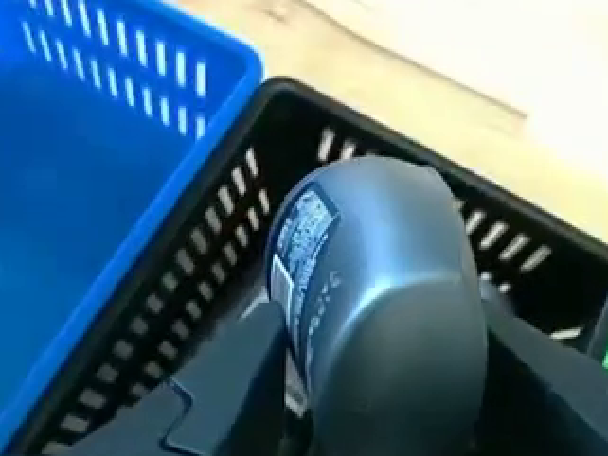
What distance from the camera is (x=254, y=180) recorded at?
178 millimetres

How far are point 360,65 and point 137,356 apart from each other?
0.14 m

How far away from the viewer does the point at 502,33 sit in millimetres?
251

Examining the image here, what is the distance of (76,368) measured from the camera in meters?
0.14

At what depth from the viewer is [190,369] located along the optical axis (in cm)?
7.9

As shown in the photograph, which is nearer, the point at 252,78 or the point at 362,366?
the point at 362,366

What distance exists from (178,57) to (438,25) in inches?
4.54

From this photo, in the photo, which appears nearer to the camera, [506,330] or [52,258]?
[506,330]

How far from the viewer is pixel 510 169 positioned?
229 mm

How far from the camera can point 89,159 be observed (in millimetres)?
218

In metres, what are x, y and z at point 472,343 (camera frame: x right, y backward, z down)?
(0.022, -0.081, 0.015)

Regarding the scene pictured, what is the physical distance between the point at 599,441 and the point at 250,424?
39 millimetres

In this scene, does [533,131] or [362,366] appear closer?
[362,366]

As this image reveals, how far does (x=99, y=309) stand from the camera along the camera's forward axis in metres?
0.14

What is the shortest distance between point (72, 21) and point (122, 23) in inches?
0.90

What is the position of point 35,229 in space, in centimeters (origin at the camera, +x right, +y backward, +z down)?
(-8.9, -20.8, 0.1)

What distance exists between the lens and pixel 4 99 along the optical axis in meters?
0.23

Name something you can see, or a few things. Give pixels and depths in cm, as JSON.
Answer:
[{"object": "black basket", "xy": [197, 254], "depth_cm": 16.9}, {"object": "grey oval tube", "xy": [375, 320], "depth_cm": 7.7}]
